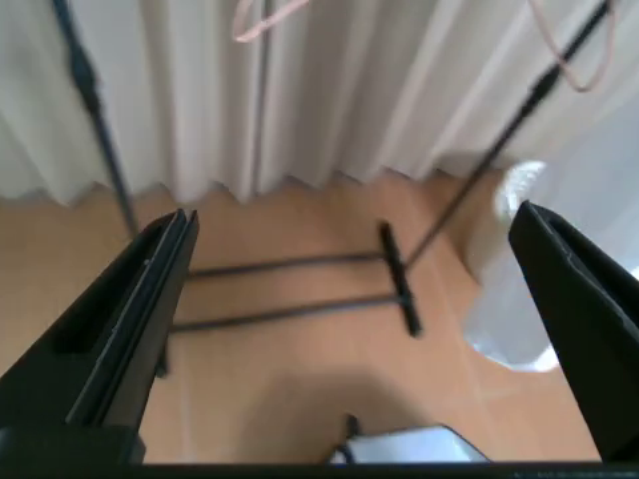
Estimate the distance that separates the point at [237, 312] and the point at [489, 112]. Measure in meters. Round it.
Answer: 1.0 m
Let me know the depth of the point at [301, 75]. Measure in meters. Round it.
Answer: 1.1 m
What's the camera depth reading for the point at [495, 426]? Measure in meters. Round it.
Answer: 1.2 m
